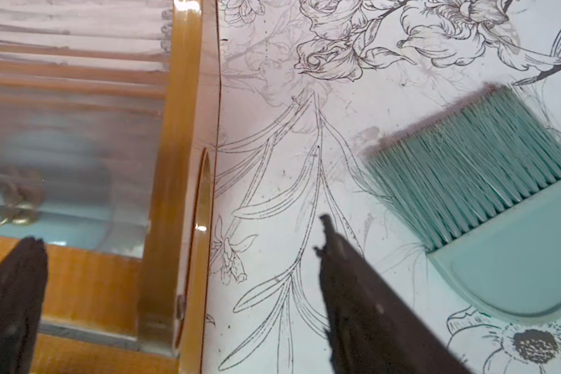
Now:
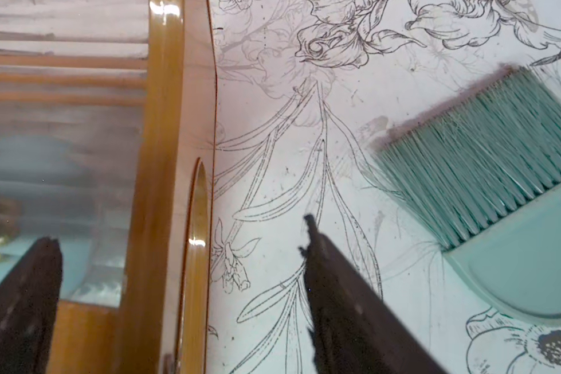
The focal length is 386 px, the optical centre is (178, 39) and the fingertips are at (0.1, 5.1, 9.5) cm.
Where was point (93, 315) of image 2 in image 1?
[118, 261]
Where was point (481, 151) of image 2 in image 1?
[464, 161]
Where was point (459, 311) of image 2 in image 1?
[441, 309]
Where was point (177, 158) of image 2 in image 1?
[192, 141]
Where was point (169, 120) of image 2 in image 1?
[187, 105]
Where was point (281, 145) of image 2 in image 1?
[279, 149]
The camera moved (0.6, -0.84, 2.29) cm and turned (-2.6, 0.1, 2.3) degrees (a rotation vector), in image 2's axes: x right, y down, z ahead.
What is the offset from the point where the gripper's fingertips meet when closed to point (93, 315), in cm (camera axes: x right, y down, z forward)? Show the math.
Match in image 1: (118, 261)
Lens distortion: small
Corrected for the turn = (118, 261) rotated by (2.6, -0.1, -2.3) degrees = (127, 240)
Disparity in y = 240 - 315 = -75 px
Pixels from centre = 240 - 39 = 201 px
Depth = (focal length * move down - pixels from centre * move ahead) / disparity = (386 * (-0.84) - 201 * 2.29) / (-75) = (-324.24 - 460.29) / (-75) = -784.53 / (-75) = 10.5 cm
Right of the camera: about -2.3 cm
Down from the camera: about 7.0 cm
From the fingertips = (right, down, depth) - fingertips = (-2.3, 7.0, 10.5) - (0.1, 5.1, 9.5) = (-2.4, 1.9, 1.0) cm
Between the fingers? no
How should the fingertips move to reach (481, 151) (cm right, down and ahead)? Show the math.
Match in image 1: (464, 161)
Lens distortion: small, but non-square pixels can throw off triangulation
Estimated depth: about 24.5 cm
Right of the camera: about 19.2 cm
Down from the camera: about 6.6 cm
From the fingertips = (right, down, depth) - fingertips = (19.2, 6.6, 24.5) - (0.1, 5.1, 9.5) = (19.1, 1.5, 15.0) cm
Between the fingers? no
